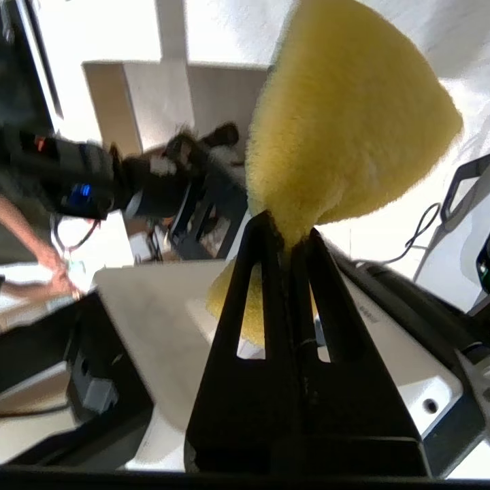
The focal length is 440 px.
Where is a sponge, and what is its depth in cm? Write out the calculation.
Pixel: (357, 121)
Endpoints: (275, 69), (398, 197)
Size in the image = sqrt((398 - 275)**2 + (197 - 69)**2) = 178 px
Real size ~ 5.0 cm
Depth = focal length * real size / size in the image = 440 * 5.0 / 178 = 12.4 cm
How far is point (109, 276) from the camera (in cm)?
28.3
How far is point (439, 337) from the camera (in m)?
0.393
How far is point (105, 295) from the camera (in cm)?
26.5
